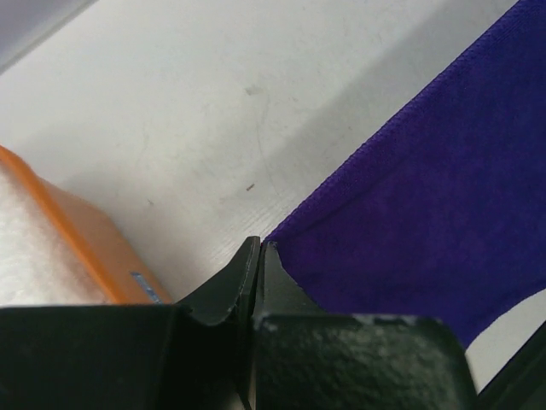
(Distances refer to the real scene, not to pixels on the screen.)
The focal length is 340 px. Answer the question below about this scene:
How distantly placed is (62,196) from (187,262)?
0.513 feet

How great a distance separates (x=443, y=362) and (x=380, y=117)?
435mm

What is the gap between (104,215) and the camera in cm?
40.3

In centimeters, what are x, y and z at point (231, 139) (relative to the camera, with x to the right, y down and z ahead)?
(-5.0, -8.8, 42.7)

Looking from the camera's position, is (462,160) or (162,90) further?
(162,90)

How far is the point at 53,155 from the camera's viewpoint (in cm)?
43.0

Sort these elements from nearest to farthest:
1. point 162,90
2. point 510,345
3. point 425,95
point 425,95 → point 510,345 → point 162,90

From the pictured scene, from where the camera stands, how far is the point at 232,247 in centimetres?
40.3

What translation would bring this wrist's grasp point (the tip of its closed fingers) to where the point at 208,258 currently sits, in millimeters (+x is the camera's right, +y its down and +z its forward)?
(-70, 42, 252)

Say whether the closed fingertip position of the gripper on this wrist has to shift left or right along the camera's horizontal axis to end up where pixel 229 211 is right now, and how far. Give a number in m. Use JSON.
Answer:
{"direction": "left", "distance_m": 0.046}

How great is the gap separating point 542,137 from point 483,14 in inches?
14.57

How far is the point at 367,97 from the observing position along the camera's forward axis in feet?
1.416

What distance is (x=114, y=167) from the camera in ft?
1.394

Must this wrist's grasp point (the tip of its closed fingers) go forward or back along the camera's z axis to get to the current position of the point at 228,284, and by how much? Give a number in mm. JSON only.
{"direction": "back", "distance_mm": 57}

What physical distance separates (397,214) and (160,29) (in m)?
0.436

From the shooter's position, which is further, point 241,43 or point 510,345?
point 241,43

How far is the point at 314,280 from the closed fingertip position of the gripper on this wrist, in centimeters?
4.3

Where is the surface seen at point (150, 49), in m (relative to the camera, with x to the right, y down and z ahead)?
(-0.165, -0.218, 0.454)

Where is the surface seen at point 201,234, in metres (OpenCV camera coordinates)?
(-0.084, 0.031, 0.407)

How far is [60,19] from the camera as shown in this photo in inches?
18.51

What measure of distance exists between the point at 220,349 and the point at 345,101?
0.428 m

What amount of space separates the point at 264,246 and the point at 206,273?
0.928 ft

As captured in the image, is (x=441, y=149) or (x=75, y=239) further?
(x=75, y=239)

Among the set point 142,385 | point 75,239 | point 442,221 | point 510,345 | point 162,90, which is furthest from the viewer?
point 162,90

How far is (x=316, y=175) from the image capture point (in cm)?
41.5

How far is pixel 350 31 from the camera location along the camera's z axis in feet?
1.475

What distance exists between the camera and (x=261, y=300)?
0.082 meters
